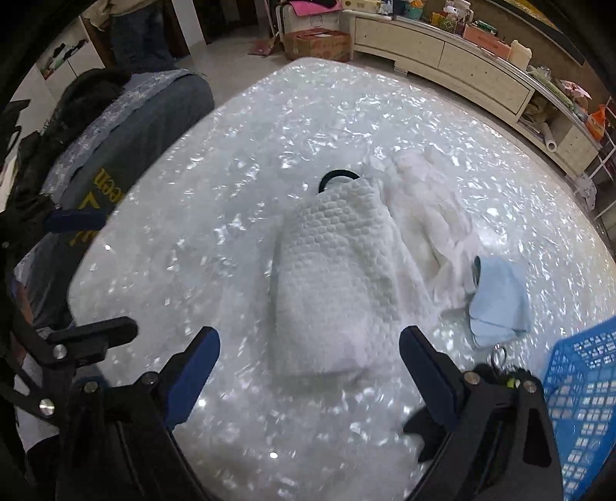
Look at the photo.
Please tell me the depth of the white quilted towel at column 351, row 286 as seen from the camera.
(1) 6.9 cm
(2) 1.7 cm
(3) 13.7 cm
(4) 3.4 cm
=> (3) 13.7 cm
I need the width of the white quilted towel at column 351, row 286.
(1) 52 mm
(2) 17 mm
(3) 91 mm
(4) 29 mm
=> (3) 91 mm
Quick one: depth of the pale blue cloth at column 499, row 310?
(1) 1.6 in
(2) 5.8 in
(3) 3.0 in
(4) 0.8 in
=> (2) 5.8 in
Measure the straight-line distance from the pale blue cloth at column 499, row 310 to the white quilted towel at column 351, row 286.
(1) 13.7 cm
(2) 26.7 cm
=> (1) 13.7 cm
